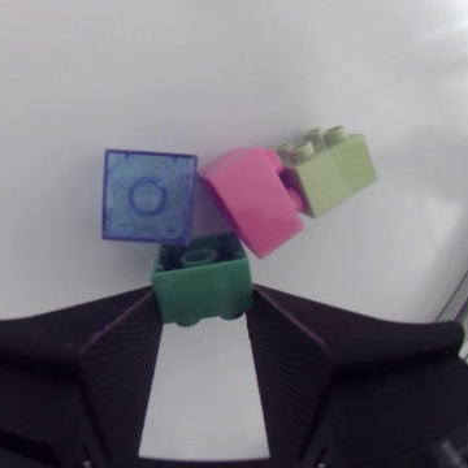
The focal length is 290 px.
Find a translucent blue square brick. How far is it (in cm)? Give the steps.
Pixel: (148, 177)
Opposite edges: (145, 240), (151, 152)
Span in pixels = √((151 - 145)² + (240 - 152)²) = 88 px
Actual span ≈ 3.0 cm
Distance = focal length · actual span / span in pixels = 290 · 3.0 / 88 = 9.9 cm
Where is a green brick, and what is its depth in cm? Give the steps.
Pixel: (200, 286)
Opposite edges: (154, 288), (250, 272)
Span in pixels = √((250 - 154)² + (288 - 272)²) = 97 px
Actual span ≈ 3.1 cm
Distance = focal length · actual span / span in pixels = 290 · 3.1 / 97 = 9.3 cm
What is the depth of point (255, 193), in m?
0.090
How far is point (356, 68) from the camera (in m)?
0.118
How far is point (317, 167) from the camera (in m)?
0.092
